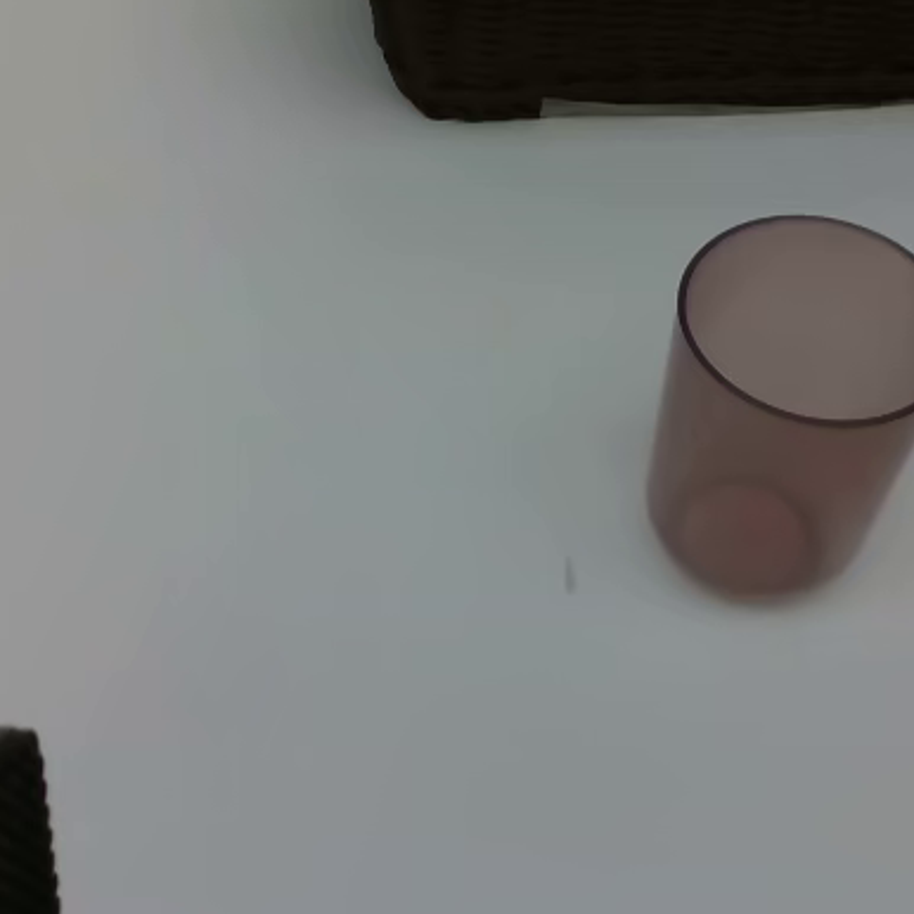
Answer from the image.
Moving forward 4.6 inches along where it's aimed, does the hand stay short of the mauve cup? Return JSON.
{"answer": true}
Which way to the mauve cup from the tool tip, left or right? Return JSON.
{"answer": "right"}
